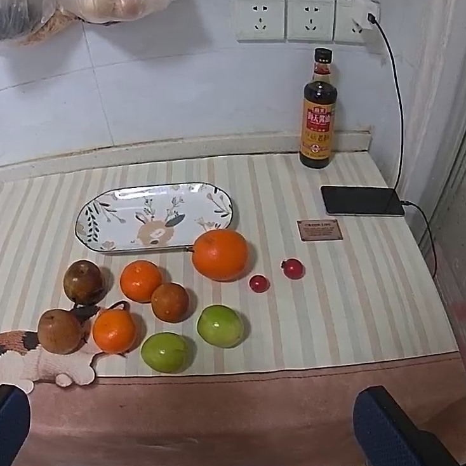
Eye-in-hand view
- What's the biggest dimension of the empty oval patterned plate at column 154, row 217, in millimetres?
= 291
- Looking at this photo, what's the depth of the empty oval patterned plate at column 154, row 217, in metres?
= 0.700
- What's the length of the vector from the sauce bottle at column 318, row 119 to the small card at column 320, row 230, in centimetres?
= 21.1
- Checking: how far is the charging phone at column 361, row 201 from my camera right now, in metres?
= 0.676
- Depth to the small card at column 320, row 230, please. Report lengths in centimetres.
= 65.0
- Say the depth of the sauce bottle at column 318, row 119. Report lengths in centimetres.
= 65.9
